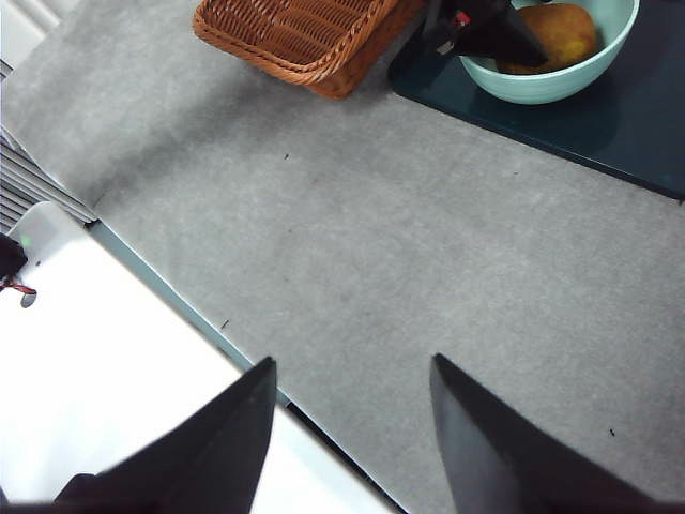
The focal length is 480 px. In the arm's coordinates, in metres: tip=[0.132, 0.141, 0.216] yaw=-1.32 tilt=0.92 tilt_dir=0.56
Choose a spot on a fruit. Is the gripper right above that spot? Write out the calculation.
Fruit: at (556, 38)
Where the gripper would land: (475, 453)
Offset right in the picture ~ 0.091 m
Offset up in the picture ~ 0.258 m
Picture right, in the arm's axes = (cos(yaw), sin(yaw)) = (cos(-1.32), sin(-1.32)) = (0.248, -0.969)
Picture up, in the arm's axes = (-sin(yaw), cos(yaw)) = (0.969, 0.248)
Move = offset right * picture right + offset up * picture up = 0.091 * (0.248, -0.969) + 0.258 * (0.969, 0.248) = (0.273, -0.024) m
Target = tip + move = (0.132, 0.141) + (0.273, -0.024) = (0.405, 0.117) m
Length of the move = sqrt(0.273**2 + (-0.024)**2) = 0.274 m
Lined up (within 0.02 m)? 0.274 >= 0.02, so no
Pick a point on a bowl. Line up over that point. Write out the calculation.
Bowl: at (556, 80)
Where the gripper would land: (475, 453)
Offset right in the picture ~ 0.083 m
Offset up in the picture ~ 0.213 m
Picture right, in the arm's axes = (cos(yaw), sin(yaw)) = (cos(-1.32), sin(-1.32)) = (0.248, -0.969)
Picture up, in the arm's axes = (-sin(yaw), cos(yaw)) = (0.969, 0.248)
Move = offset right * picture right + offset up * picture up = 0.083 * (0.248, -0.969) + 0.213 * (0.969, 0.248) = (0.227, -0.028) m
Target = tip + move = (0.132, 0.141) + (0.227, -0.028) = (0.359, 0.113) m
Length of the move = sqrt(0.227**2 + (-0.028)**2) = 0.229 m
Lined up to begin with (within 0.02 m)? 0.229 >= 0.02, so no
